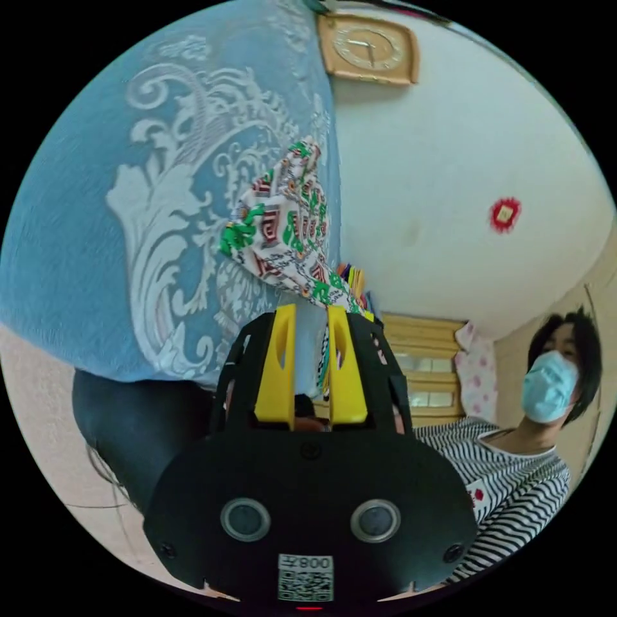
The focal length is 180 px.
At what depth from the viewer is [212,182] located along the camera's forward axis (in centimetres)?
13.8

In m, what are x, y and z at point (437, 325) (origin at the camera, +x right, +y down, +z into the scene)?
(1.940, 0.186, 2.382)

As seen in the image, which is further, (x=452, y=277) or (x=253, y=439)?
(x=452, y=277)

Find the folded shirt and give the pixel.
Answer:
(283, 225)

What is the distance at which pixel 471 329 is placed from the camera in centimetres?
224.3

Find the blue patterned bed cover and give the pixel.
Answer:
(128, 193)

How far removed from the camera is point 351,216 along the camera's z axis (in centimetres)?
129.5

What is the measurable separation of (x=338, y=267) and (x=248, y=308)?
1420 millimetres

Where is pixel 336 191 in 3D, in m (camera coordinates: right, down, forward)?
(0.154, -0.739, 0.952)

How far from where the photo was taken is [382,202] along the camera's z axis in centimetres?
111.2

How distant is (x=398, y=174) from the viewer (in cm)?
88.3

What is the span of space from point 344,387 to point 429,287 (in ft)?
7.545

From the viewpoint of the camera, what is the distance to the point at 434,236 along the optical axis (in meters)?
1.241

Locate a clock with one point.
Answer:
[367,48]

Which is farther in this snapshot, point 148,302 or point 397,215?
point 397,215

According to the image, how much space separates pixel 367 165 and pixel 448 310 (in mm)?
2292

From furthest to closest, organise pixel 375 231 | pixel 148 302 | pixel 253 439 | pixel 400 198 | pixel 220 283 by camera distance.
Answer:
pixel 375 231, pixel 400 198, pixel 220 283, pixel 148 302, pixel 253 439

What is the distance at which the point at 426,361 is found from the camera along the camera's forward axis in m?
2.221

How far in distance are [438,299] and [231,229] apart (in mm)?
2564

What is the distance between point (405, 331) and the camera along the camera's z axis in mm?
2417
